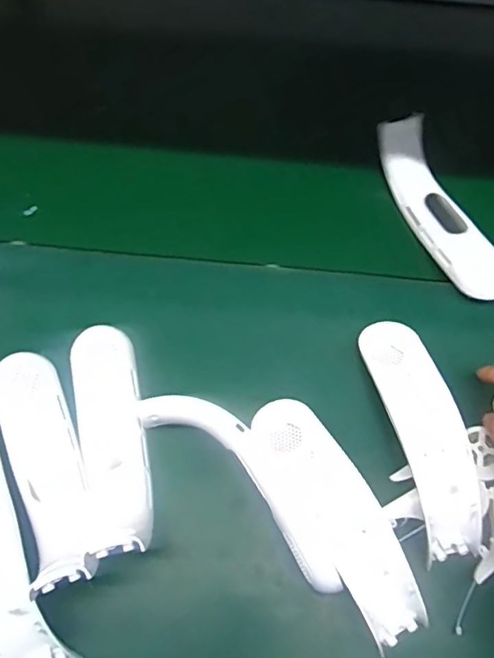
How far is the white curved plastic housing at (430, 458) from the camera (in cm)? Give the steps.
Opposite edges: (390, 321), (466, 554)
True span ≈ 19.6 cm
Span in pixels = √((466 - 390)² + (554 - 321)²) = 245 px
Focal length ≈ 540 px
Depth = focal length · true span / span in pixels = 540 · 19.6 / 245 = 43.2 cm
